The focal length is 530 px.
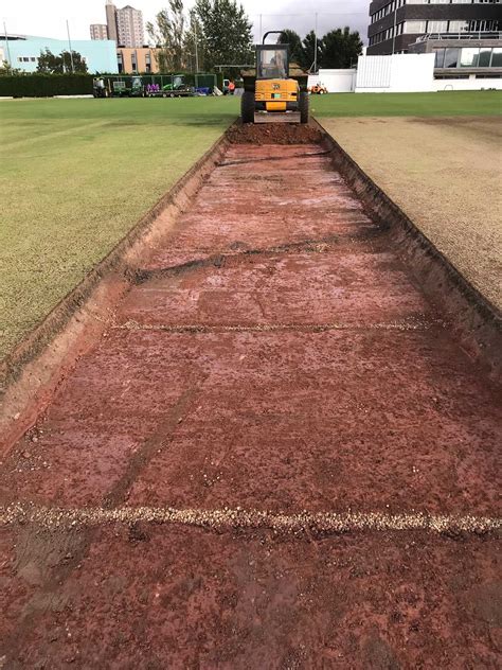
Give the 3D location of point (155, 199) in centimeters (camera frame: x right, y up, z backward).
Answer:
(-130, 184, -718)

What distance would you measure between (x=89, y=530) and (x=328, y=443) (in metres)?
1.23

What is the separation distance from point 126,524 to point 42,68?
91343 millimetres

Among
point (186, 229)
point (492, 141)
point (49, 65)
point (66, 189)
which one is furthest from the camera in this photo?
point (49, 65)

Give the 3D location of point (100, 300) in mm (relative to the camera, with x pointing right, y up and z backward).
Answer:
(-1253, 286, -4383)

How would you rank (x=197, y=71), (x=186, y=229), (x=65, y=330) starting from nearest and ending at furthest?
(x=65, y=330) → (x=186, y=229) → (x=197, y=71)

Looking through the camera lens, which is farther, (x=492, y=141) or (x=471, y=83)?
(x=471, y=83)

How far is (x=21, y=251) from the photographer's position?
509 centimetres

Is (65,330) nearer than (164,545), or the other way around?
(164,545)

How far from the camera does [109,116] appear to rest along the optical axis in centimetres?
2298

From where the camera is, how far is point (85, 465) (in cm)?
261

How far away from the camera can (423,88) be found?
4922cm

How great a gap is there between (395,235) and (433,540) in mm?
4528

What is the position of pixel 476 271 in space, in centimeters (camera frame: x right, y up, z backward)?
(188, 53, -441)

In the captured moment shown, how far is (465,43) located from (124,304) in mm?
61293

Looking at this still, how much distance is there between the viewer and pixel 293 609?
1.90 metres

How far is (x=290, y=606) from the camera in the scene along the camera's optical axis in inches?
75.1

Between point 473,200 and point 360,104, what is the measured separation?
80.5 ft

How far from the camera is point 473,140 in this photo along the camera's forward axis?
1308 cm

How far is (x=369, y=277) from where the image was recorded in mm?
5062

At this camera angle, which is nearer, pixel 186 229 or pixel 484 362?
pixel 484 362

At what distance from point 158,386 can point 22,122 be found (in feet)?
69.3

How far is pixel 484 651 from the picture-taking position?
5.75 feet
